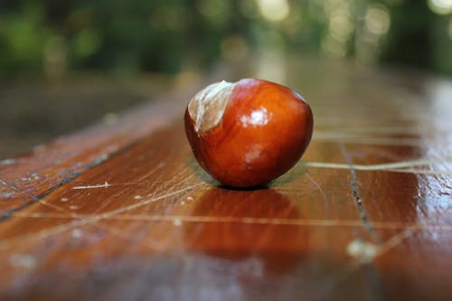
Is the spot at pixel (x=424, y=240) farther from the camera than the chestnut @ (x=248, y=130), or is it the other way around?
Answer: the chestnut @ (x=248, y=130)
If I'm looking through this camera, how far away is the spot at pixel (x=86, y=234) (millimetres)?
Answer: 166 millimeters
how far away is the spot at pixel (x=261, y=104) from the camera in this shot
Answer in millimetres.
Answer: 194 millimeters
